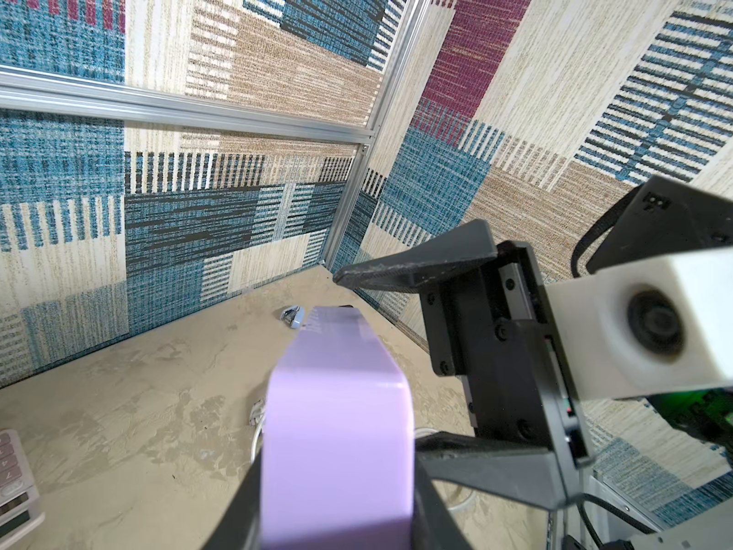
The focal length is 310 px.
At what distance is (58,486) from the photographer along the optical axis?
0.333 metres

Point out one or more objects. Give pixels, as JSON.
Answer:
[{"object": "strip", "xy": [336, 428]}]

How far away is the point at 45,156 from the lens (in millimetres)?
298

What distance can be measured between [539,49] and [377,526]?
0.753m

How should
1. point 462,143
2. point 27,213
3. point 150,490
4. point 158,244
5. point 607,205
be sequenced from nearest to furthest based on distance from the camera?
1. point 27,213
2. point 150,490
3. point 158,244
4. point 607,205
5. point 462,143

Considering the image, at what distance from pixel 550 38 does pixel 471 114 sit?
0.538 feet

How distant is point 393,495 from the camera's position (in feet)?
0.241

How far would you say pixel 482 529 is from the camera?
0.526m

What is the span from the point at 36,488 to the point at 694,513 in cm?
107.6

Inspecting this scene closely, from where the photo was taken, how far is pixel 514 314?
0.551 ft

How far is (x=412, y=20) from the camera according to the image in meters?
0.674

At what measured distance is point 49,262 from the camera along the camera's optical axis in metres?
0.353

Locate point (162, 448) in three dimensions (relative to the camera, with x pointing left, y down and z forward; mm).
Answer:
(285, 226, 407)

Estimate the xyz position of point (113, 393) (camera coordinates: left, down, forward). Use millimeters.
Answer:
(380, 167, 429)

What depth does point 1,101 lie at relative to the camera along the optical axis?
23.0cm

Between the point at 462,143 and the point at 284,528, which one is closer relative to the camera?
the point at 284,528

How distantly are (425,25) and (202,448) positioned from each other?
0.872 meters

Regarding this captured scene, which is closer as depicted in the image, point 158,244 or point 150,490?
point 150,490
